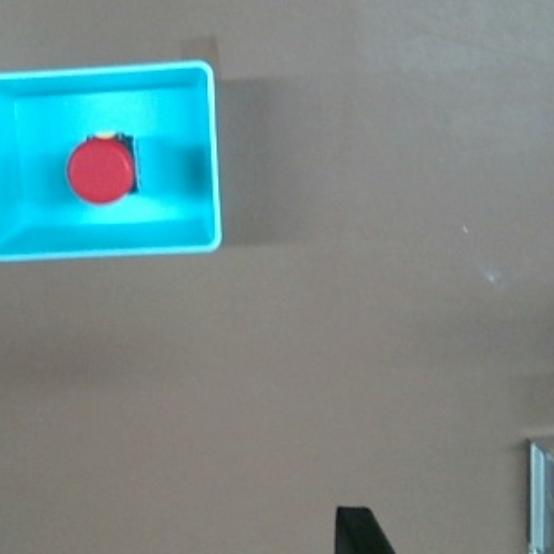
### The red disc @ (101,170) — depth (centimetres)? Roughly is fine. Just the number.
39

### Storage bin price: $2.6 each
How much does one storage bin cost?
One storage bin costs $2.6.

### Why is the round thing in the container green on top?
It's actually red on top, not green.

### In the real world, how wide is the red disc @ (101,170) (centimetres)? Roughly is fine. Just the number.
4

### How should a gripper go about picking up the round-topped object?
Come straight down from above and close gently around its sides, keeping clear of the container's walls.

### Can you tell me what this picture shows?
A bright blue open container holding a round red-topped object sits on a plain brownish-grey surface, with a dark tip at the bottom edge and part of a greyish object at the lower right.

